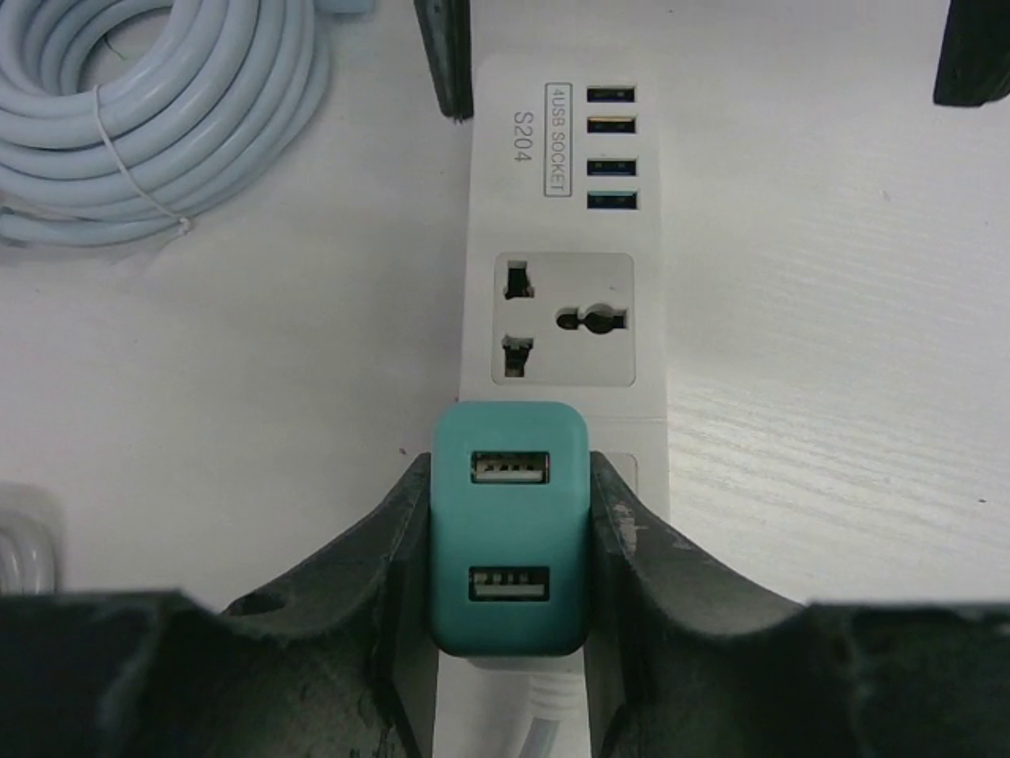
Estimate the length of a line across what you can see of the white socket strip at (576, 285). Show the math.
Physical size ~ 4.8 cm
Endpoints: (465, 288), (663, 284)
Size in the image = sqrt((663 - 465)**2 + (288 - 284)**2) = 198 px
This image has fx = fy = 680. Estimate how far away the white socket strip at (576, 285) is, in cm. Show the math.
Distance = focal length * physical size / size in the image = 680 * 4.8 / 198 = 16.5 cm
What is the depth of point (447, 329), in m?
0.197
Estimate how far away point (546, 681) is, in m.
0.172
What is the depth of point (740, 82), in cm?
21.6
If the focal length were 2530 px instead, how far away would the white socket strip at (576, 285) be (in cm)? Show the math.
Distance = focal length * physical size / size in the image = 2530 * 4.8 / 198 = 61.3 cm
